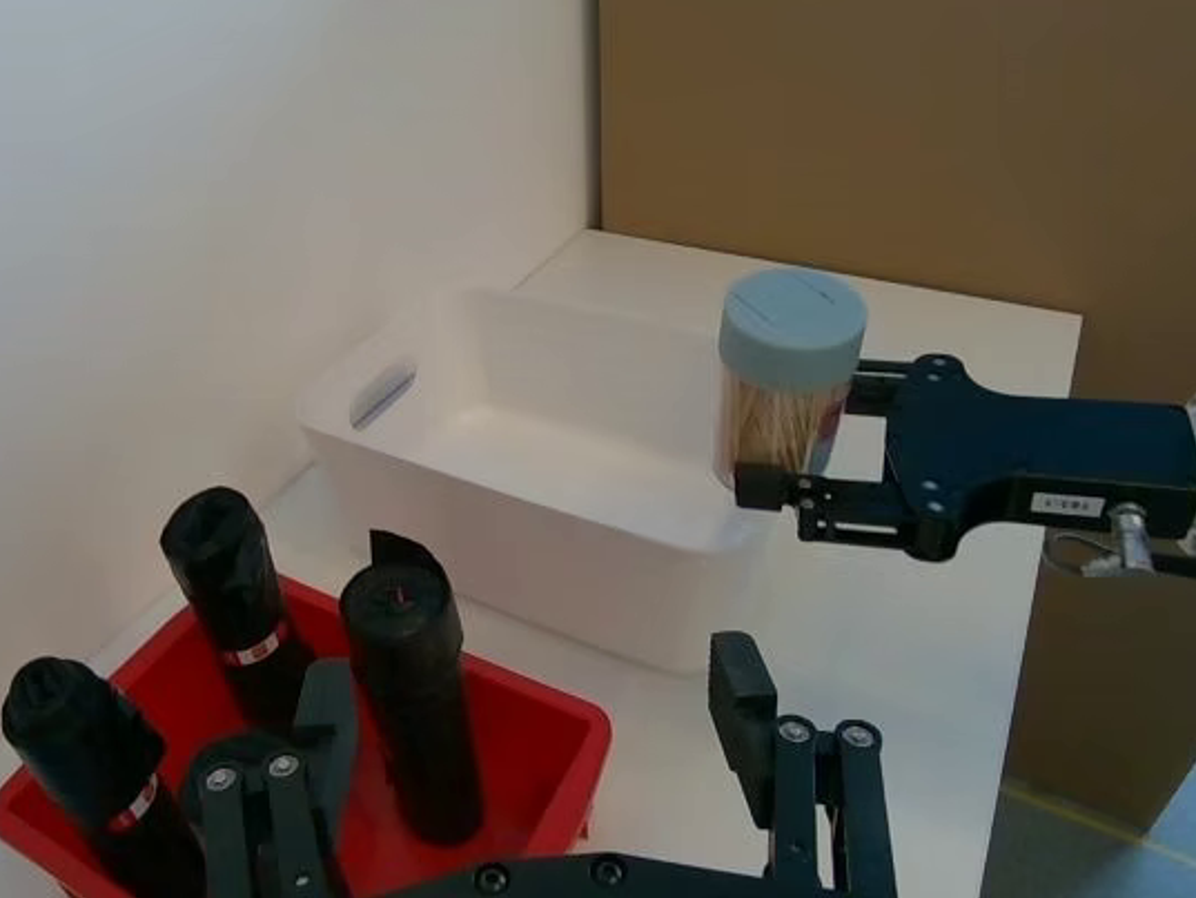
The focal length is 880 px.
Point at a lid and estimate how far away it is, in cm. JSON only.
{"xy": [791, 321], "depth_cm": 31.3}
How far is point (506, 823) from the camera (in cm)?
44.1
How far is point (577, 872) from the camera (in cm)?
12.8
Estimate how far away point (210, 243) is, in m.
0.555
